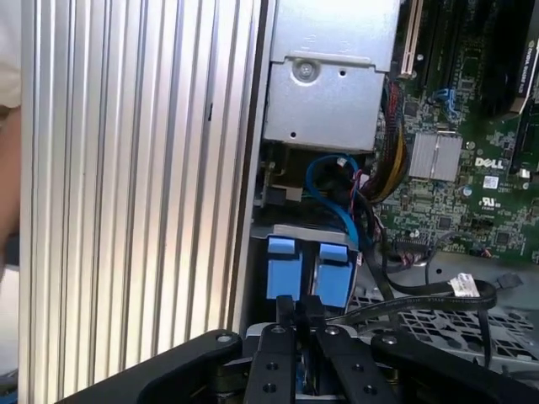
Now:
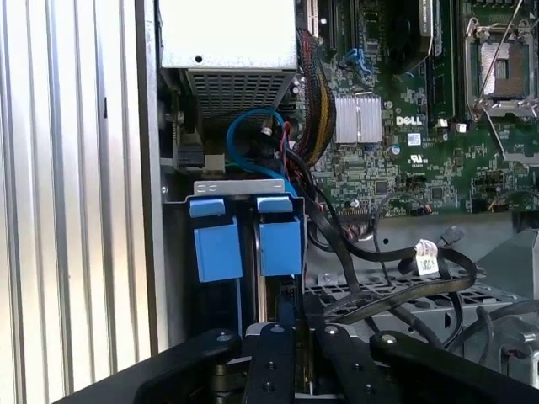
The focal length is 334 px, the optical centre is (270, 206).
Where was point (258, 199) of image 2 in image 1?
[322, 245]
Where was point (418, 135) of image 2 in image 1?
[496, 178]
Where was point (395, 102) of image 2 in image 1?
[478, 143]
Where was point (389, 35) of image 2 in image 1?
[486, 79]
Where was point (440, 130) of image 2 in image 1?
[521, 178]
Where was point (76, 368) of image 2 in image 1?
[162, 314]
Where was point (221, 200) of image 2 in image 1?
[293, 242]
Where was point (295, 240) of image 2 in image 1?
[345, 281]
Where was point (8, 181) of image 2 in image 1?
[132, 164]
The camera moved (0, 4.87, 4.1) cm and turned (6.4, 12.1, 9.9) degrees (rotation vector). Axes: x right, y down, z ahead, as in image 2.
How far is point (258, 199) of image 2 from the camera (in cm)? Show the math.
Match in image 1: (322, 245)
Lens distortion: small
With the camera's turn undone = (322, 245) rotated by (-6.4, -12.1, -9.9) degrees = (261, 279)
Parallax in y = 279 − 199 = 80 px
Pixels from centre = 279 − 206 = 73 px
Depth = (focal length × move down − pixels from centre × move ahead) / parallax = (334 × 4.87 − 73 × 4.1) / 80 = (1626.58 − 299.3) / 80 = 1327.28 / 80 = 16.6 cm
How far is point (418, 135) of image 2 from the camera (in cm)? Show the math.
Match in image 1: (496, 178)
Lens distortion: small
With the camera's turn undone = (496, 178) rotated by (-6.4, -12.1, -9.9) degrees = (400, 188)
Parallax in y = 188 − 135 = 53 px
Pixels from centre = 188 − 206 = -18 px
Depth = (focal length × move down − pixels from centre × move ahead) / parallax = (334 × 4.87 − (-18) × 4.1) / 53 = (1626.58 − (-73.8)) / 53 = 1700.38 / 53 = 32.1 cm
